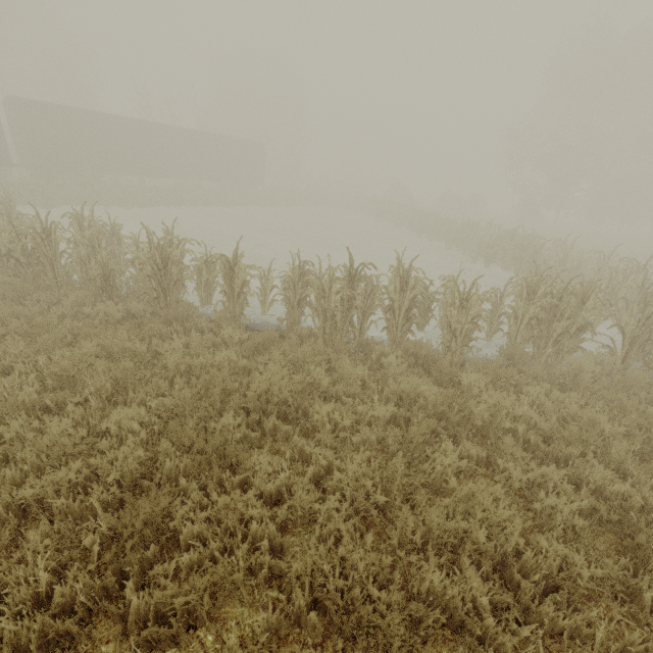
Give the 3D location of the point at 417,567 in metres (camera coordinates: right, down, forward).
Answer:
(0.83, 2.20, 2.97)

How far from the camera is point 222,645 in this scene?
2.46 meters

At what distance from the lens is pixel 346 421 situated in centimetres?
420

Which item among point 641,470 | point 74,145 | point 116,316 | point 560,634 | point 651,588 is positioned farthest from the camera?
point 74,145

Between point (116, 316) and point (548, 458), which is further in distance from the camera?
point (116, 316)

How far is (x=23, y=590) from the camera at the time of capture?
237 cm

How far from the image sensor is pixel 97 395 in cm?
432

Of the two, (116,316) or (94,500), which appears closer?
(94,500)

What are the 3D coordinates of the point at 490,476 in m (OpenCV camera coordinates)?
(2.03, 1.86, 4.04)

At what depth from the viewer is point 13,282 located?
704 cm

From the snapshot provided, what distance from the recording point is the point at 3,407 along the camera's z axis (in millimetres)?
3689

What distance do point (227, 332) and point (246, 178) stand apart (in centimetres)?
3033

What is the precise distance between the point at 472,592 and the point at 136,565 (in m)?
2.76

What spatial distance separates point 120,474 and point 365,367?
139 inches

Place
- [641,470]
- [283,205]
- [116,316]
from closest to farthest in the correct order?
[641,470], [116,316], [283,205]

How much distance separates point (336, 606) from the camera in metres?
2.58

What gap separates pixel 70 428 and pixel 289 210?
3106cm

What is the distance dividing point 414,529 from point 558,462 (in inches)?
106

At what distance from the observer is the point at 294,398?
4.71m

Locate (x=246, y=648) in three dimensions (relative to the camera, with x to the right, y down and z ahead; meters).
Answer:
(-0.60, 2.42, 2.45)
